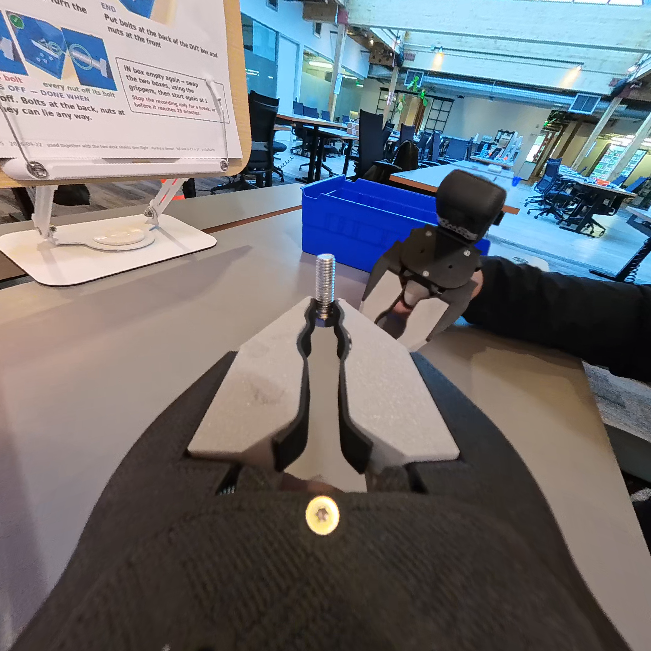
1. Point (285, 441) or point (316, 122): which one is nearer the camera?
point (285, 441)
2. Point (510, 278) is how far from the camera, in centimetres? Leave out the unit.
34.2
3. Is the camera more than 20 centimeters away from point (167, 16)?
Yes
